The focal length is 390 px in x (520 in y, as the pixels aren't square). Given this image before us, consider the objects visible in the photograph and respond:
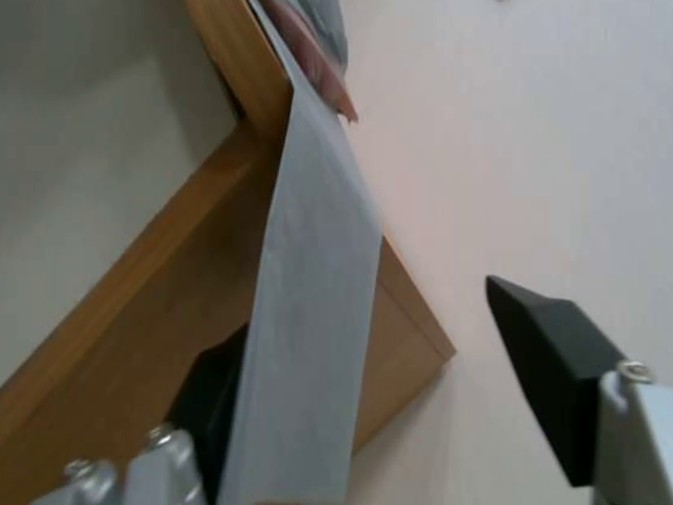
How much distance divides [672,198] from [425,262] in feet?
0.74

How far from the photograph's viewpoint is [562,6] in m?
0.42

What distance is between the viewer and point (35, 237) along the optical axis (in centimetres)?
12.4

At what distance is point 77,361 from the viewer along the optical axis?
0.392 ft

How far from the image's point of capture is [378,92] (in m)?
0.49

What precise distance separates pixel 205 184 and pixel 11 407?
79 mm

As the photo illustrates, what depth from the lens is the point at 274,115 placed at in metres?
0.10

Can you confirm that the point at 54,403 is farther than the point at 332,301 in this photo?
Yes

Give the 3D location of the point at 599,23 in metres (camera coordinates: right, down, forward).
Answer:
(0.278, -0.182, 0.398)

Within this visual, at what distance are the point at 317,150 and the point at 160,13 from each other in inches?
2.46

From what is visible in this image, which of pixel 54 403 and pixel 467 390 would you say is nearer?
pixel 54 403

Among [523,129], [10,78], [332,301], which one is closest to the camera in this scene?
[332,301]

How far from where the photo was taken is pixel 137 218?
11.3 centimetres

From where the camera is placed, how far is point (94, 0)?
0.445 feet

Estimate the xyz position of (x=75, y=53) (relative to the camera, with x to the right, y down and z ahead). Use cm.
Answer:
(-8.6, -4.9, 13.4)

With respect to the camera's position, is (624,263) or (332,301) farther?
(624,263)

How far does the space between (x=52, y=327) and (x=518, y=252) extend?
366 mm

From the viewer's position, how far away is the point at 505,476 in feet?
1.09

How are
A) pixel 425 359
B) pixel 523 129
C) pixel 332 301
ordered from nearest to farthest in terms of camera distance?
1. pixel 332 301
2. pixel 425 359
3. pixel 523 129

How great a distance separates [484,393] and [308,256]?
0.31 meters

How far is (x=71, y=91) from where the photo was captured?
0.13m

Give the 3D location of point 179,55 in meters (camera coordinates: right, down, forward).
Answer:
(-0.044, -0.041, 0.112)

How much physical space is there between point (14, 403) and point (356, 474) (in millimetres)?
316
